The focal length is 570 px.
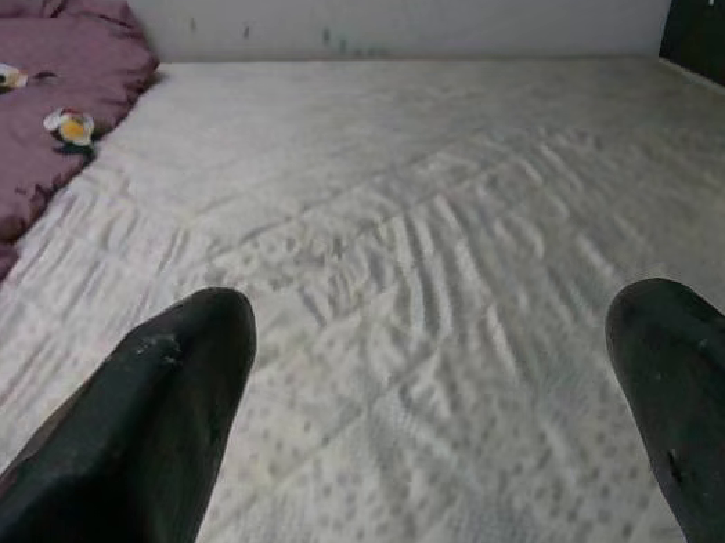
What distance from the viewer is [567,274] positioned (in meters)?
0.587

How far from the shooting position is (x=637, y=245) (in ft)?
2.085

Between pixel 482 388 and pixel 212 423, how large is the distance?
0.391m

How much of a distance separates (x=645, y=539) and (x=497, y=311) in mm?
240

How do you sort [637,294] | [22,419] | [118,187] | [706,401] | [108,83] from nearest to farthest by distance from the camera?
[706,401] < [637,294] < [22,419] < [118,187] < [108,83]

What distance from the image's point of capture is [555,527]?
0.348m

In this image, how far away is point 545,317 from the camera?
526 mm

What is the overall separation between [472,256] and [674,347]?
0.549 m

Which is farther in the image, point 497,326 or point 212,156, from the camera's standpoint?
point 212,156

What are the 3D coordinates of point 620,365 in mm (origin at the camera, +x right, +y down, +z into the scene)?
(45, 17, 96)

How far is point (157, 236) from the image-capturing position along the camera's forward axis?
66.3 cm

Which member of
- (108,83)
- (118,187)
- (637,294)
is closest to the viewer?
(637,294)

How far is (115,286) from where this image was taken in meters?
0.584

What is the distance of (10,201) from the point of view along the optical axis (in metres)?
0.699

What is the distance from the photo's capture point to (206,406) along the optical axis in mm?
80

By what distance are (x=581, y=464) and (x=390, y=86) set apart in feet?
3.045

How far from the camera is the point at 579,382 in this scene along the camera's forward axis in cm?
45.3

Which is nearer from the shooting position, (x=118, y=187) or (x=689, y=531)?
(x=689, y=531)

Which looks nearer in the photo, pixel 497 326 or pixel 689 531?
pixel 689 531

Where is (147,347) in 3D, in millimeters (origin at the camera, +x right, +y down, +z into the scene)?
(-27, 10, 73)

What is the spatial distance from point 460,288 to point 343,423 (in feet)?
0.682

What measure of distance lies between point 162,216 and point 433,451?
1.536 ft

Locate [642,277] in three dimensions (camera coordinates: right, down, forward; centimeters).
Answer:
(29.8, 0.6, 58.0)
